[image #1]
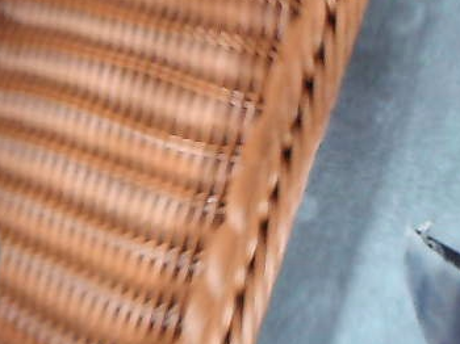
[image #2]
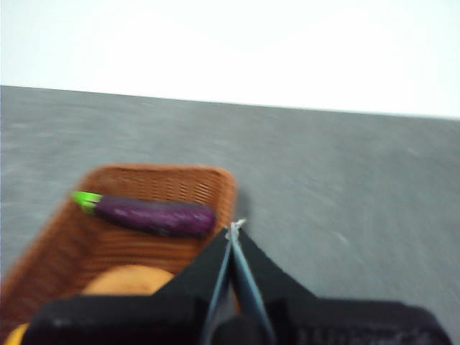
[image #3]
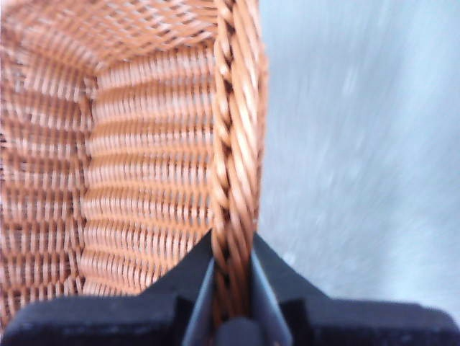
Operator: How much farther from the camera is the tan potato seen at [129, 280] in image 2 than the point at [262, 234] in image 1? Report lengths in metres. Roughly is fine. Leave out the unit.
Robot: 0.11
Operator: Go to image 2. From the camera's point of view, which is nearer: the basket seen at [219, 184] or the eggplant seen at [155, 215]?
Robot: eggplant
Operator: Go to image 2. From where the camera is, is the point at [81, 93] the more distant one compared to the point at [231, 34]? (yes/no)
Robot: yes
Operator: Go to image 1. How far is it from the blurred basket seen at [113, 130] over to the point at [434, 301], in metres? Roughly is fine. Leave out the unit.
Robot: 0.16
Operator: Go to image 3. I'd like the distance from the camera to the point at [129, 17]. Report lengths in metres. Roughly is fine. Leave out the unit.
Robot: 0.18
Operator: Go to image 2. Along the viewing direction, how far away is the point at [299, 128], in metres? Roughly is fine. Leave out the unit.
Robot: 0.65
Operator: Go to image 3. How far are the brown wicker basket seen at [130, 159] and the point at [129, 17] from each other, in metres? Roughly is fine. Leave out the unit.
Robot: 0.08
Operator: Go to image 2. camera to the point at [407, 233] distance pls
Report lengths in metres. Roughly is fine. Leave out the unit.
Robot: 0.42
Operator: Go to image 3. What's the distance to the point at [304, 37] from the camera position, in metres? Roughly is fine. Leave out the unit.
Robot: 0.33
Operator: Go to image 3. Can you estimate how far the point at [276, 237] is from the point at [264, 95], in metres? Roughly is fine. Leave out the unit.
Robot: 0.19
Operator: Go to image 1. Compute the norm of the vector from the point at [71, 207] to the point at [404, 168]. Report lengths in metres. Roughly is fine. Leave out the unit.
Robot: 0.14
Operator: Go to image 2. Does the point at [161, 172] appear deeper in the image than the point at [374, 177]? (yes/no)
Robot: no
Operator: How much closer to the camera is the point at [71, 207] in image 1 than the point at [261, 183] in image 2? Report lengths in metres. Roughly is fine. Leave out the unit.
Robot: 0.25
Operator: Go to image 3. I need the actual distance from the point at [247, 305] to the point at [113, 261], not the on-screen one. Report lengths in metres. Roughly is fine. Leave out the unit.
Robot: 0.13
